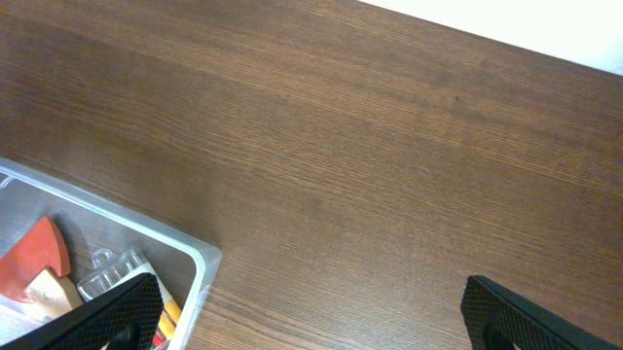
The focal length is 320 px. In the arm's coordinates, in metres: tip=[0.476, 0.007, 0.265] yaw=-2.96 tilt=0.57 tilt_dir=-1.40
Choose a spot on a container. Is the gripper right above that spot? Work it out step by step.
Container: pixel (98, 224)
Going straight down, the gripper lands at: (307, 236)
Gap right in the picture ≈ -0.249 m
Gap up in the picture ≈ 0.013 m
Picture right, in the arm's axes = (cos(yaw), sin(yaw)) = (cos(-2.96), sin(-2.96)) = (-0.984, -0.181)
Picture up, in the arm's axes = (-sin(yaw), cos(yaw)) = (0.181, -0.984)
Move = gap right * picture right + gap up * picture up = -0.249 * (-0.984, -0.181) + 0.013 * (0.181, -0.984) = (0.247, 0.032) m
New position = tip + move = (0.476, 0.007) + (0.247, 0.032) = (0.723, 0.039) m
Distance to move = sqrt(0.247^2 + 0.032^2) = 0.249 m
Lined up (within 0.02 m)? 0.249 >= 0.02, so no
